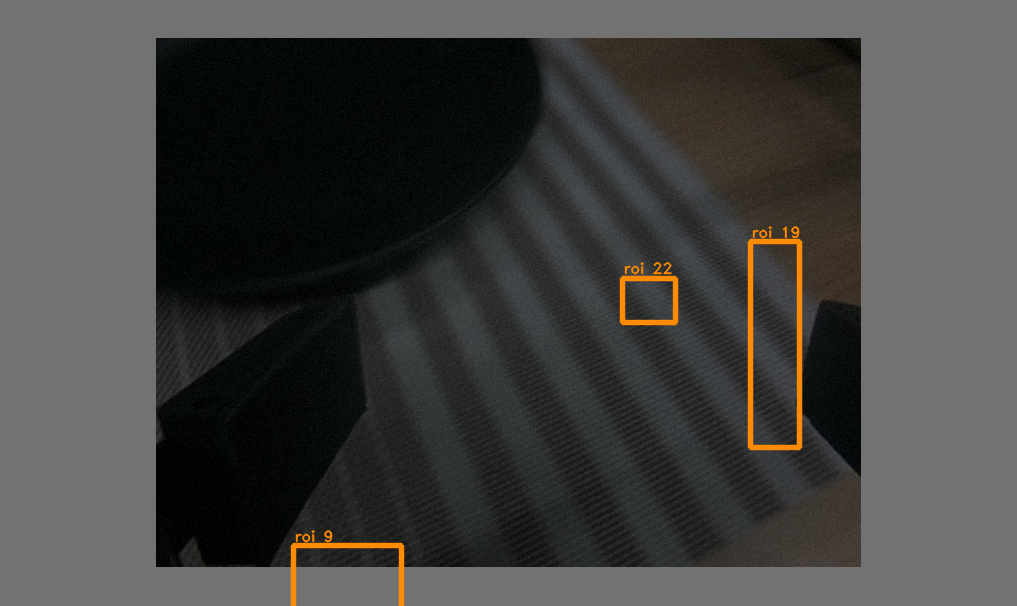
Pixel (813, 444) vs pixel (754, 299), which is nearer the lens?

Pixel (813, 444)

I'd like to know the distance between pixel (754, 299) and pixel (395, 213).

0.138 m

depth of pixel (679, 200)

0.201 m

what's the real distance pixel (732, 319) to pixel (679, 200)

0.059 m

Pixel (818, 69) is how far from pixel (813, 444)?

0.214 m

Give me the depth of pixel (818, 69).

0.250 m

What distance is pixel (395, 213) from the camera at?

0.176 m

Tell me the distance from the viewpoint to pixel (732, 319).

0.171 m

